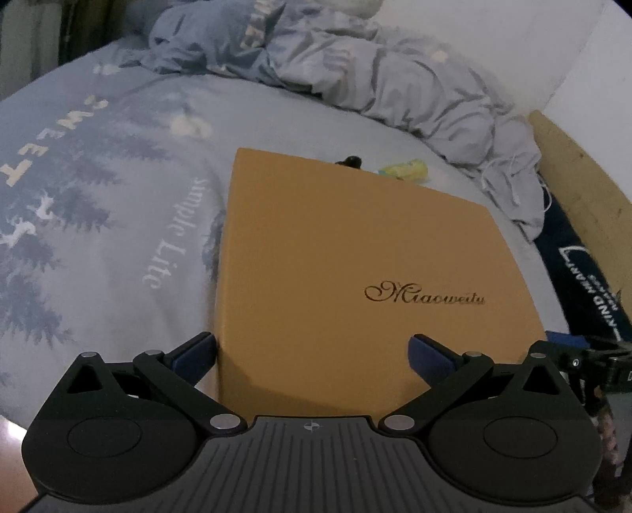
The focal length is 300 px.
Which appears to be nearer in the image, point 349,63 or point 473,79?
point 349,63

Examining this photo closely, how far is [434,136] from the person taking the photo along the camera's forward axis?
2.851 ft

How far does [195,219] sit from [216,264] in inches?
2.80

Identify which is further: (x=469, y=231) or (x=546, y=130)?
(x=546, y=130)

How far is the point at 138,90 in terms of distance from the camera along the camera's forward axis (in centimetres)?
48.6

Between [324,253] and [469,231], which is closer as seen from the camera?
[324,253]

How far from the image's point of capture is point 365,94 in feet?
2.52

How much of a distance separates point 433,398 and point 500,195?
1.06 metres

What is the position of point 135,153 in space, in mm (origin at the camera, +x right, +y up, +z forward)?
(-271, 170, 370)

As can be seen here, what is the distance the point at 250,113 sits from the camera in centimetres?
56.0

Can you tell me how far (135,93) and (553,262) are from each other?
48.81 inches

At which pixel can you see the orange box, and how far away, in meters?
(355,276), 0.175 meters

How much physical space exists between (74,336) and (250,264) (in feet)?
0.66

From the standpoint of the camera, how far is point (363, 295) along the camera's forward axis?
168mm

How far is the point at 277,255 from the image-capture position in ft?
0.56

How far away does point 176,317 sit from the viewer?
26.1 centimetres

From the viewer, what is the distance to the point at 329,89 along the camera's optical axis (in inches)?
27.71

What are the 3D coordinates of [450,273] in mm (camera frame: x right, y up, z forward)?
(102, -6, 205)
